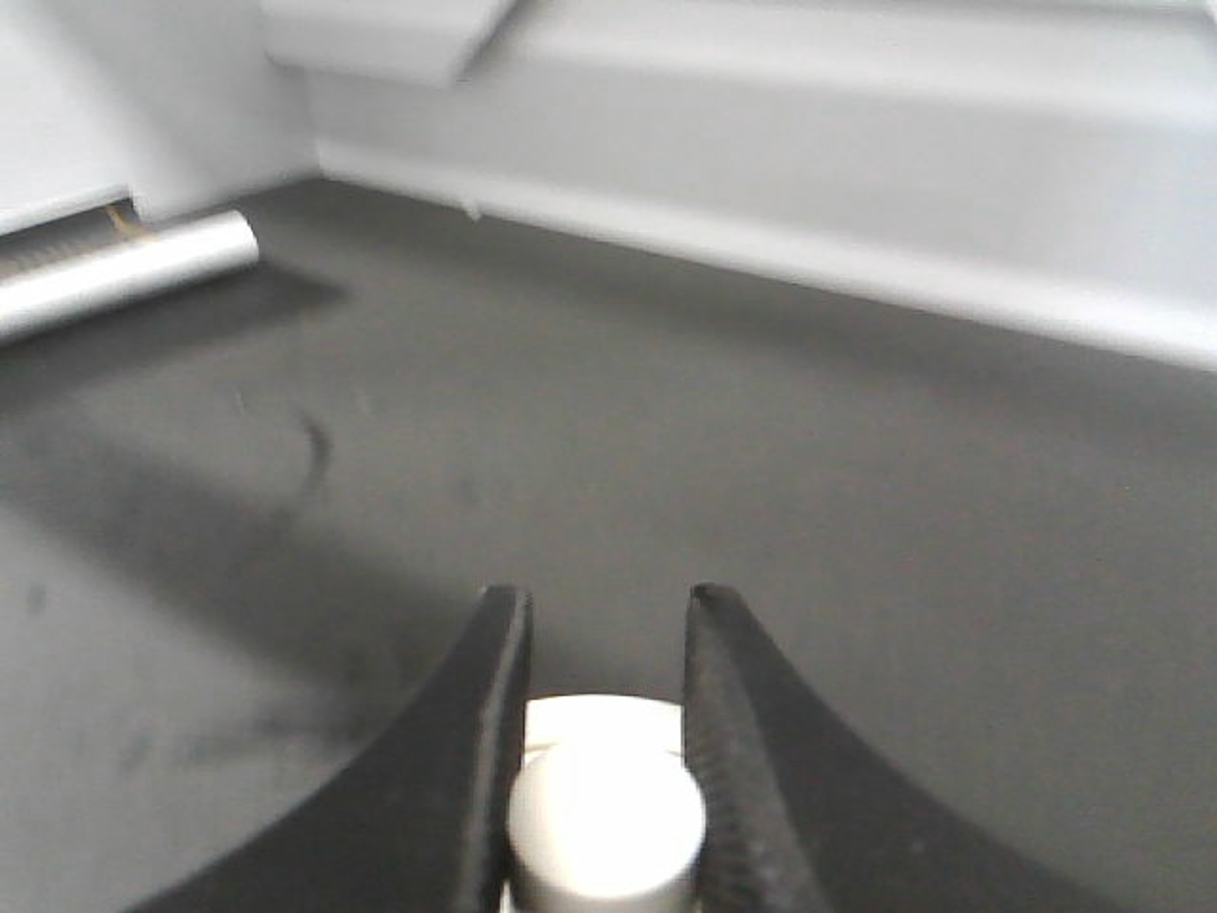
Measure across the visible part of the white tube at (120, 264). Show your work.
Actual size ≈ 4.4 cm
Endpoints: (115, 246), (131, 299)
Size in pixels = sqrt((131 - 115)^2 + (299 - 246)^2) = 55 px
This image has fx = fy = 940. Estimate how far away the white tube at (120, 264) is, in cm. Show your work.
Distance = focal length * actual size / size in pixels = 940 * 4.4 / 55 = 75.2 cm
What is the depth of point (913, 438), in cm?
58.2
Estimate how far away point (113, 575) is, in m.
0.467
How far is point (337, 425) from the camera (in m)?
0.595
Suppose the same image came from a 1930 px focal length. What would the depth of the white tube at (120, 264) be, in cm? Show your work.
Distance = focal length * actual size / size in pixels = 1930 * 4.4 / 55 = 154.4 cm
